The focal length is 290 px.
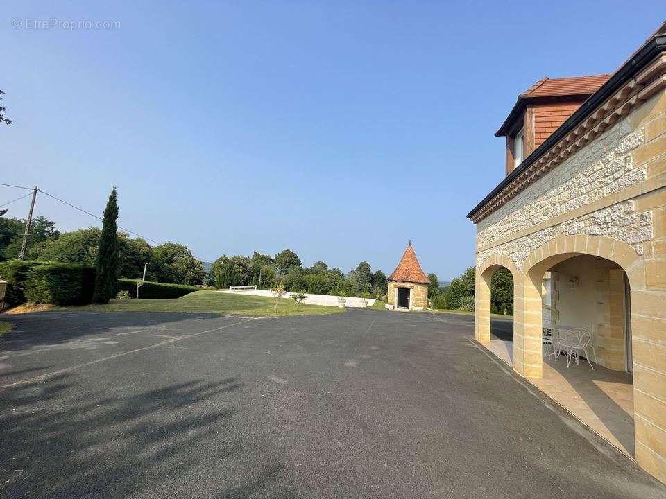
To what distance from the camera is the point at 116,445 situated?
3.15 m

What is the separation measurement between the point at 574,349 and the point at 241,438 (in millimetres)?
9544

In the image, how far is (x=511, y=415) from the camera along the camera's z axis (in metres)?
4.55

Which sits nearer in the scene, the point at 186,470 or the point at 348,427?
the point at 186,470

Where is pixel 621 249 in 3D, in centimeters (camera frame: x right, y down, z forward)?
(380, 0, 385)

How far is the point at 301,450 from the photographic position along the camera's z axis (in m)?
3.23

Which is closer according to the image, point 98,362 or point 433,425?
point 433,425

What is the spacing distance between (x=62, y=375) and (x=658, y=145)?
371 inches

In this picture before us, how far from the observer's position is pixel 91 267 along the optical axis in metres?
18.6

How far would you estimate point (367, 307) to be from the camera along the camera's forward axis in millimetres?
29062

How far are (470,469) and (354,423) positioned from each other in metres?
1.44

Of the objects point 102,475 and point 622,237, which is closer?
point 102,475

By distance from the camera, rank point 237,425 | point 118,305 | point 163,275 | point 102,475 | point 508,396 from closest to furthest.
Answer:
point 102,475, point 237,425, point 508,396, point 118,305, point 163,275

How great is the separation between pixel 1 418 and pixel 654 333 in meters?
7.81

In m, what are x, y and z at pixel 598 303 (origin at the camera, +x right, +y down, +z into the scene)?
(7.18, 1.45, 7.92)

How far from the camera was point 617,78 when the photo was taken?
3.74 metres

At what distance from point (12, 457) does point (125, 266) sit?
142 feet

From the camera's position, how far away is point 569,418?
15.0ft

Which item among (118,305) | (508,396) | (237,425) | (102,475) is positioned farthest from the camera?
(118,305)

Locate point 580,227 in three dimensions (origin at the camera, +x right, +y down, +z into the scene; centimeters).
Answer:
(404, -36, 478)

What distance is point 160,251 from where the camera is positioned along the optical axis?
46.8 m

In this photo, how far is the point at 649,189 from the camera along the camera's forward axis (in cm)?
350

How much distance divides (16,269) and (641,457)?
2570cm
